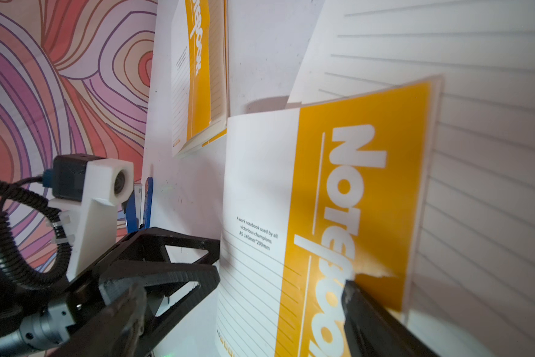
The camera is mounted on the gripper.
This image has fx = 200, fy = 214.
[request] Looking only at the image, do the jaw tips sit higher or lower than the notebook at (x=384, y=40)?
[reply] lower
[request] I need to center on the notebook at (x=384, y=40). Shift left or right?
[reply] right
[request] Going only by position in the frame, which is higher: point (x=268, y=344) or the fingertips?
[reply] the fingertips
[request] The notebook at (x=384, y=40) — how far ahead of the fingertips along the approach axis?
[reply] 5.0cm
